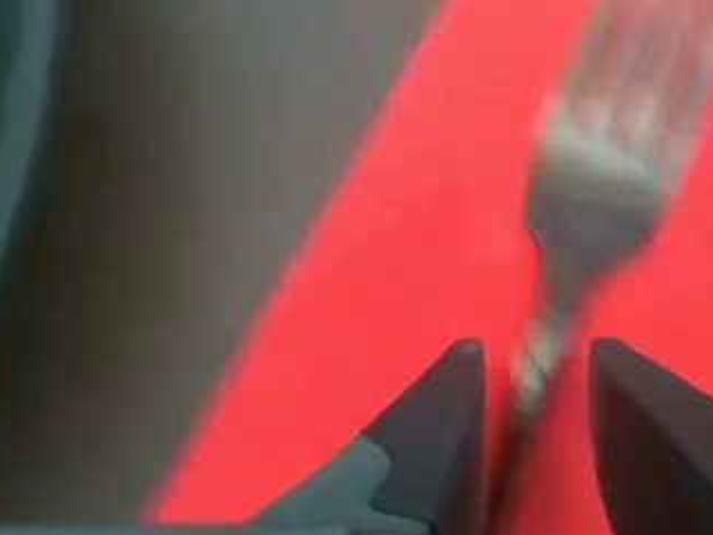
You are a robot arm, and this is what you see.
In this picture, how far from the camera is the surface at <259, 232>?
Approximately 13.2 cm
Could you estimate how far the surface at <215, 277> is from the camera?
Approximately 13.1 cm
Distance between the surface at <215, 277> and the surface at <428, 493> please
Approximately 7.7 cm
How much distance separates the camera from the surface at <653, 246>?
Approximately 11.3 cm
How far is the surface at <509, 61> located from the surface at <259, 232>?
Approximately 5.4 cm
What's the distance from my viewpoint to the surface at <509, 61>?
Approximately 12.6 cm
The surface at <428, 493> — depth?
Approximately 6.3 cm
